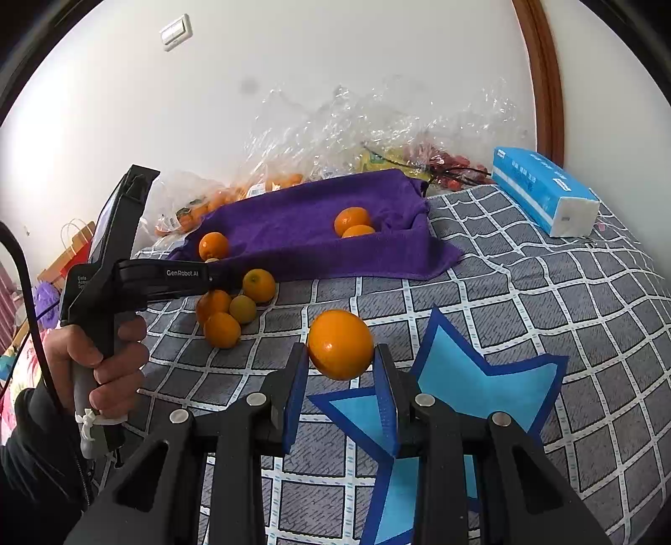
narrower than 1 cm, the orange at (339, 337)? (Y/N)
N
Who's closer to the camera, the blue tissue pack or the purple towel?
the blue tissue pack
